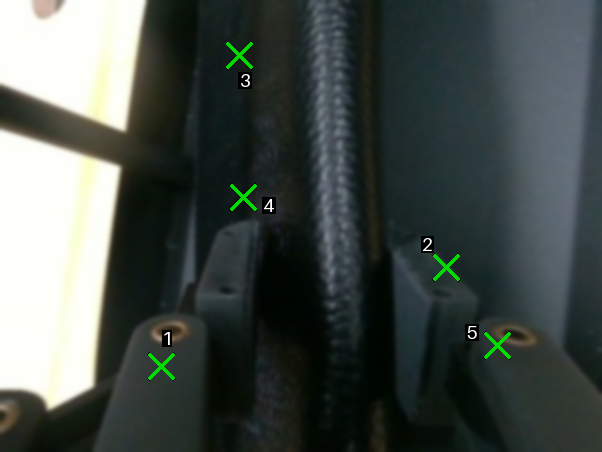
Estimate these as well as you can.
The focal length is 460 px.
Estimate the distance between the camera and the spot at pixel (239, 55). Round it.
Depth: 14 cm.

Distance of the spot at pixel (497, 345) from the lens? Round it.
Estimated at 7 cm.

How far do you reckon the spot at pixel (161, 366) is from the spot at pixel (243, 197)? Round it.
Somewhere around 6 cm.

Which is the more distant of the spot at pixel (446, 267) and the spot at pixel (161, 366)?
The more distant is the spot at pixel (446, 267).

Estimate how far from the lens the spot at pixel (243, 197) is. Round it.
12 cm from the camera.

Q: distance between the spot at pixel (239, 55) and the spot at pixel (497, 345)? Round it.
I'd say 11 cm.

